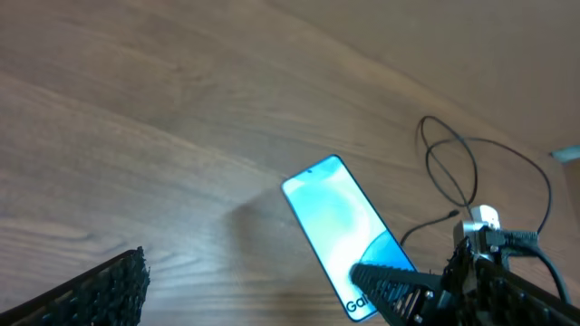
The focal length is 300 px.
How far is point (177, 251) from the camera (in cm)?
38.9
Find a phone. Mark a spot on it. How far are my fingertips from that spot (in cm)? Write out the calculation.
Where the fingertips would meet: at (287, 267), depth ≈ 9.5 cm
Phone: at (341, 222), depth ≈ 29.8 cm
Ahead = object depth - fingertip depth = 29.8 - 9.5 = 20.3 cm
Right of the fingertips ≈ 5.2 cm
Down from the fingertips ≈ 2.6 cm
Distance = √(ahead² + right² + down²) = √(20.3² + 5.2² + 2.6²) = 21.1 cm
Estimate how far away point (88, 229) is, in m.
0.36
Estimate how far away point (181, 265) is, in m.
0.39
